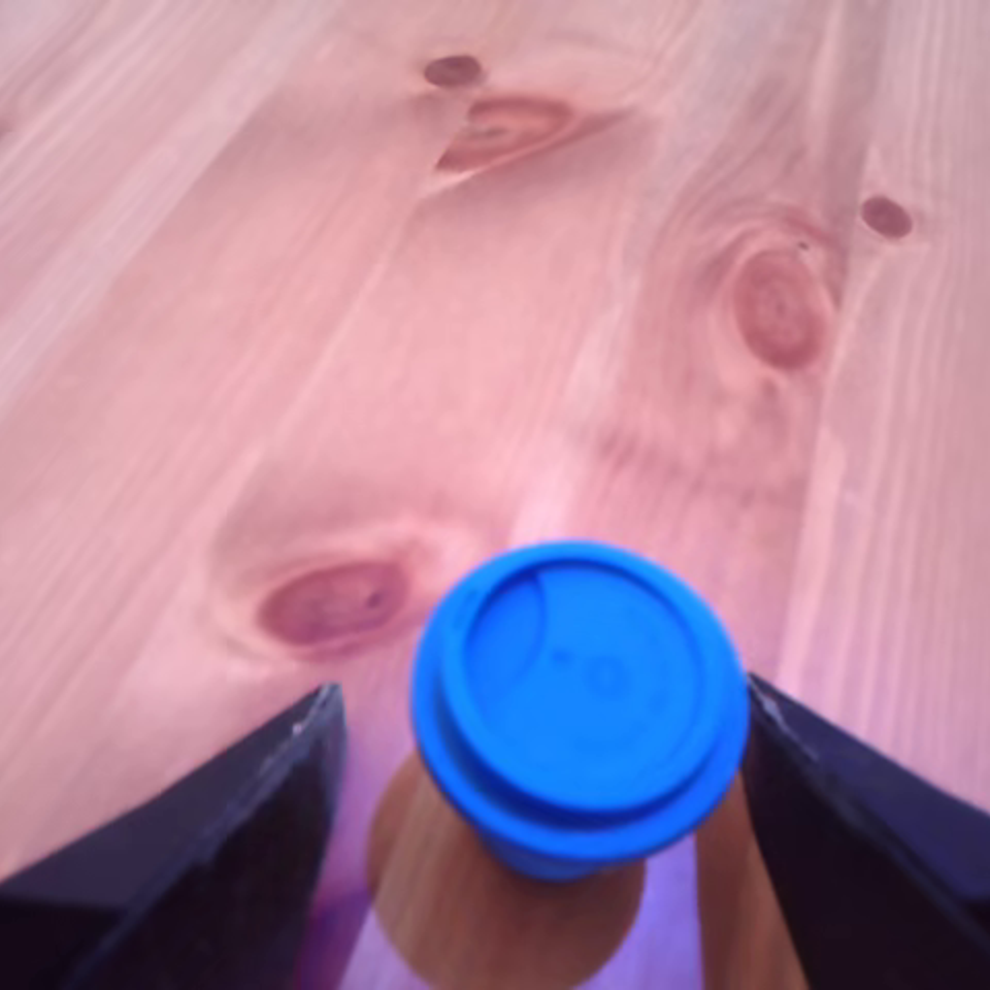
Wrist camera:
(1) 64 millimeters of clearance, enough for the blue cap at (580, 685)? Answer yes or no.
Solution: Yes
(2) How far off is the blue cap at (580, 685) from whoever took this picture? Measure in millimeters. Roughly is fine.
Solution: Around 99 millimeters
